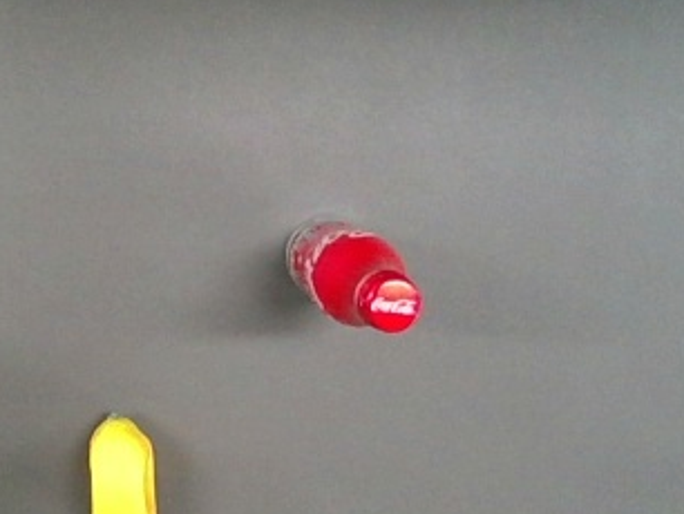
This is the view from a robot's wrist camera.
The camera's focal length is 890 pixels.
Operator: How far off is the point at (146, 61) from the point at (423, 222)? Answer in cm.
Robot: ~21.2 cm
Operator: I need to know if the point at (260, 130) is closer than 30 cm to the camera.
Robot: no
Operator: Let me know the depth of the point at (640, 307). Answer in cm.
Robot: ~65.2 cm
